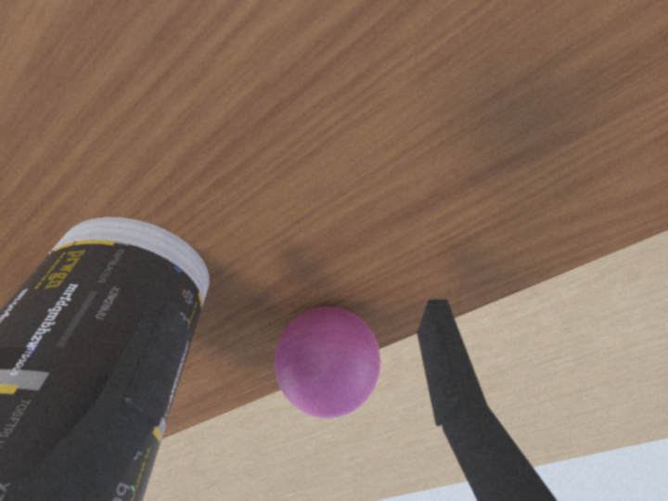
Q: What's the camera depth reading for the spot at pixel (395, 333)? Use centimetres.
A: Approximately 21.7 centimetres
Q: Which of the ball @ (327, 362) and the bottle @ (86, 338) is at the front, depth-wise?
A: The bottle
Q: Measure how far the ball @ (327, 362) and the spot at pixel (308, 191) are from each other. Use centimetres.
A: Approximately 7.8 centimetres
Q: Distance from camera to the spot at pixel (210, 315): does it exceed 30 centimetres? (Y/N)
A: N
